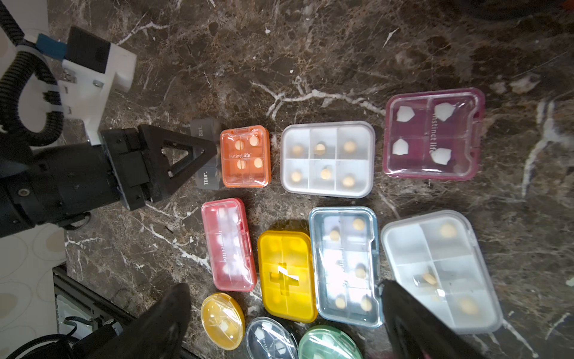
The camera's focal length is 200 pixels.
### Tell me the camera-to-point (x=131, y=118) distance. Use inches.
Roughly 14.0 inches

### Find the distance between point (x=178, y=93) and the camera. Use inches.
Roughly 12.1 inches

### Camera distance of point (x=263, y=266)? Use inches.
Roughly 9.7 inches

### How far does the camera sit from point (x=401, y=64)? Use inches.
Roughly 7.5 inches

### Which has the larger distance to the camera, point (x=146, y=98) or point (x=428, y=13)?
Point (x=146, y=98)

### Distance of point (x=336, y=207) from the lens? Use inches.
Roughly 8.2 inches

